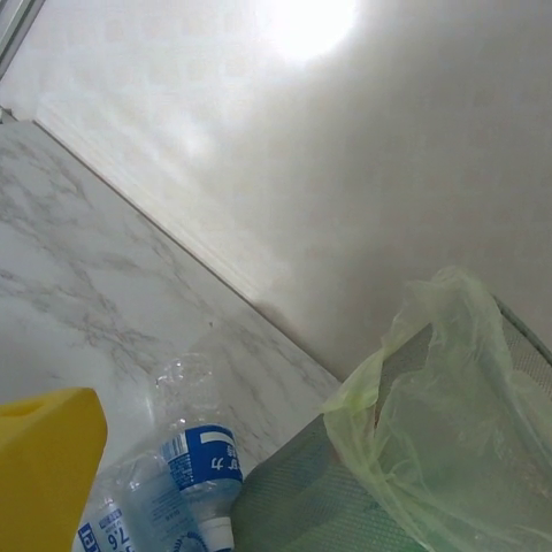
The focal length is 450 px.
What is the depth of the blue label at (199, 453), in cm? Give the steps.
Actual span ≈ 4.2 cm
Opposite edges: (194, 429), (206, 481)
Span in pixels = sqrt((206 - 194)^2 + (481 - 429)^2) = 53 px
Distance = focal length * actual span / span in pixels = 450 * 4.2 / 53 = 35.7 cm
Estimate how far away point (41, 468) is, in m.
0.078
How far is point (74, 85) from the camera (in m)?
0.542
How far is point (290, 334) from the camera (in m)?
0.674
